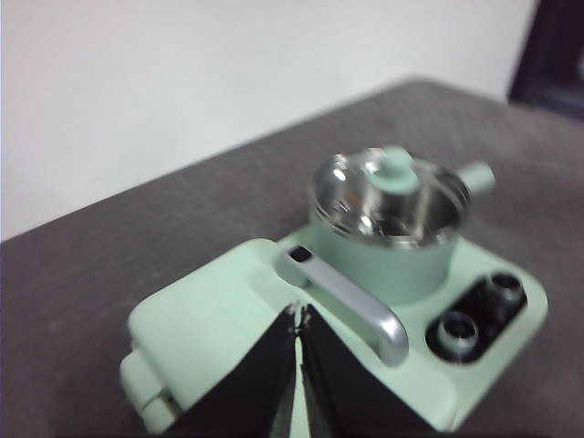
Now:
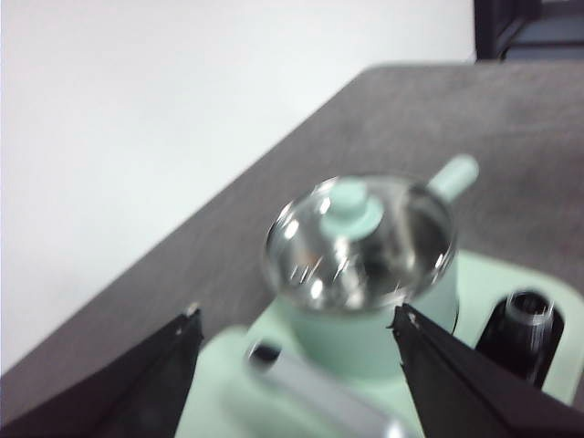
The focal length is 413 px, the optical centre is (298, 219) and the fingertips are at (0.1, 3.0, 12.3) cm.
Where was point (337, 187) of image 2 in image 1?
[387, 151]
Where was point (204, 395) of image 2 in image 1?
[237, 276]
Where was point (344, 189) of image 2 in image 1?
[395, 153]
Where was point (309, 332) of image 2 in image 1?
[332, 252]
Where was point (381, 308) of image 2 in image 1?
[395, 246]
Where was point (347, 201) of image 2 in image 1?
[395, 162]
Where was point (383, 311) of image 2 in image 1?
[396, 248]
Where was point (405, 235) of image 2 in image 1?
[424, 209]
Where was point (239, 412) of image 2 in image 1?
[267, 293]
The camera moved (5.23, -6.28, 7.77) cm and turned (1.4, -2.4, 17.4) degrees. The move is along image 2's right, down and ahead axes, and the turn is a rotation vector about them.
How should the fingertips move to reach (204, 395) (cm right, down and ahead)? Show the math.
Same point in image 1: (237, 276)
Lens distortion: small
With the camera's turn undone = (237, 276) rotated by (-1.4, 2.4, -17.4) degrees = (275, 299)
Parallax in y = 299 − 395 = -96 px
Pixels from centre = 299 − 219 = 80 px
Depth = (focal length × move down − pixels from centre × move ahead) / parallax = (413 × (-6.28) − 80 × 7.77) / (-96) = (-2593.64 − 621.6) / (-96) = -3215.24 / (-96) = 33.5 cm
Right of the camera ≈ -7.5 cm
Down from the camera ≈ 14.1 cm
Offset = (right, down, depth) − fingertips = (-7.5, 14.1, 33.5) − (0.1, 3.0, 12.3) = (-7.6, 11.1, 21.2) cm
If I closed now, would that point be between the fingertips? no
